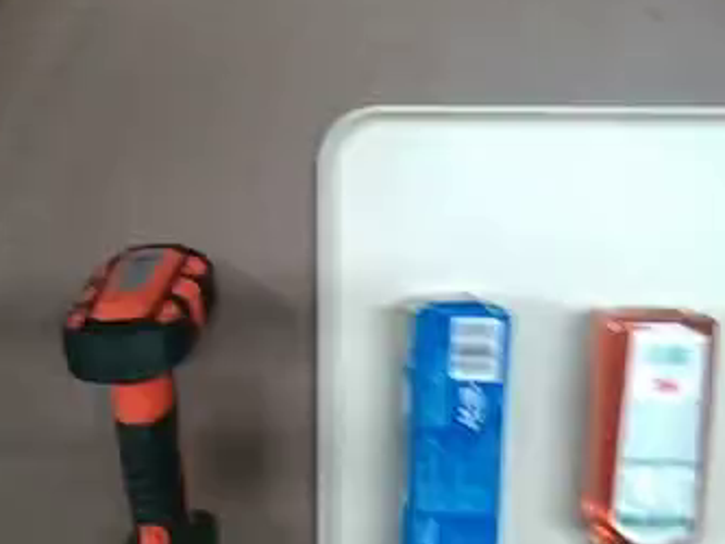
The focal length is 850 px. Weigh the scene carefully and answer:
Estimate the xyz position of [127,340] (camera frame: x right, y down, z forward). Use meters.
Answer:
(-0.118, 0.035, 0.422)

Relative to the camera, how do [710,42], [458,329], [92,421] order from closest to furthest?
1. [458,329]
2. [710,42]
3. [92,421]

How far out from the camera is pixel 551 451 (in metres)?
0.505

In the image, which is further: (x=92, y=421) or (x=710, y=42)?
(x=92, y=421)

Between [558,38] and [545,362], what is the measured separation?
0.185 meters

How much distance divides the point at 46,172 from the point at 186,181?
8.6 centimetres

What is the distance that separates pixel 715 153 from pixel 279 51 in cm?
25.6

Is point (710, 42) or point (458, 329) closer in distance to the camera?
point (458, 329)

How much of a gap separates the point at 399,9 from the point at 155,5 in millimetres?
141

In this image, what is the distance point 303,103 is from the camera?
1.658 feet

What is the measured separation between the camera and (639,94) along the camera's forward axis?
494 millimetres

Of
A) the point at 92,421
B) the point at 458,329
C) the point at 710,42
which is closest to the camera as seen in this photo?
the point at 458,329

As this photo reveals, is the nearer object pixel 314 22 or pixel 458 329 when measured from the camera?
pixel 458 329

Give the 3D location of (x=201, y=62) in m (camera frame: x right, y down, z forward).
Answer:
(-0.094, -0.121, 0.508)

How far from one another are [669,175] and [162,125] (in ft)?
0.973

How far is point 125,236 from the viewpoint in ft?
1.694

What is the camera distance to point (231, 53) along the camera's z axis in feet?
1.661

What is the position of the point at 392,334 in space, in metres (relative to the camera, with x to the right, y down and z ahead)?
(0.018, 0.038, 0.507)

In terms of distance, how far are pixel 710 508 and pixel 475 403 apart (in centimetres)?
17.6

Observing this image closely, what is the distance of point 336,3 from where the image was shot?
0.501m

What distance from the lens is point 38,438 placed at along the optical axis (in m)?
0.526

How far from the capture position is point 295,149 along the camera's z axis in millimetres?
507

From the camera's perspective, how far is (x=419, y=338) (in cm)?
45.0
